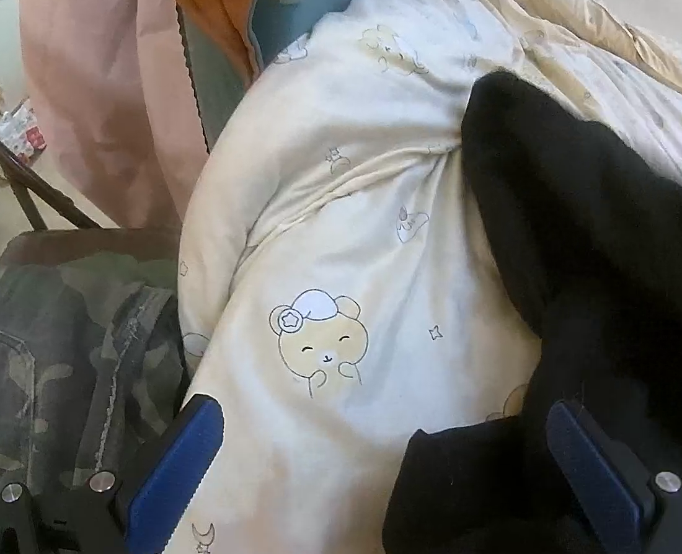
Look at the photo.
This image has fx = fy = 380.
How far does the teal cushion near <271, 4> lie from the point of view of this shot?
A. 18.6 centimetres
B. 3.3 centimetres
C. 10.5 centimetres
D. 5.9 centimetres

A.

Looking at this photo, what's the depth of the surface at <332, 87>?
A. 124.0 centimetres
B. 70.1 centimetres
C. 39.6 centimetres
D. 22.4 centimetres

D.

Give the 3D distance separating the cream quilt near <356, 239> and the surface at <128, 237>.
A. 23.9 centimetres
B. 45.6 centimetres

A.

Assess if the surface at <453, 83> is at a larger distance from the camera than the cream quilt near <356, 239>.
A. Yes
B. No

A.

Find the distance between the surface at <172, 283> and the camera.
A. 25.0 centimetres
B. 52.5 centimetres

A.

